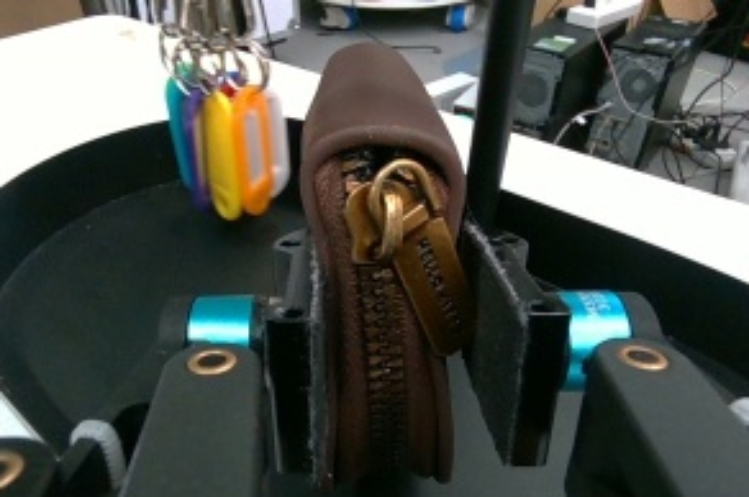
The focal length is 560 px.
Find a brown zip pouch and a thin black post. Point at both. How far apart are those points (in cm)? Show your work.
Brown zip pouch: pixel (380, 172), depth ~ 9.7 cm
Thin black post: pixel (509, 65), depth ~ 15.2 cm
Offset across the image ~ 5.7 cm
Depth offset = 15.2 - 9.7 = 5.5 cm
Straight-line distance = sqrt(offset across the image**2 + depth offset**2) = sqrt(5.7**2 + 5.5**2) = 7.9 cm
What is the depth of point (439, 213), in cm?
10.2
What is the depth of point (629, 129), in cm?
137.2
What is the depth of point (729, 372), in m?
0.16
